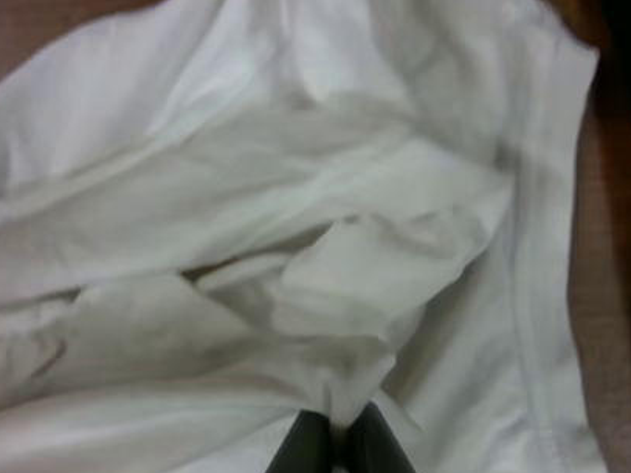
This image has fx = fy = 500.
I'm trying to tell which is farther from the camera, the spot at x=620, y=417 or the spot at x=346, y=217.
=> spot at x=620, y=417
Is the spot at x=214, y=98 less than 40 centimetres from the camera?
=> yes
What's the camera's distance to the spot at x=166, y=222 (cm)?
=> 16
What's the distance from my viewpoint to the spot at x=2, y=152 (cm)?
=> 18
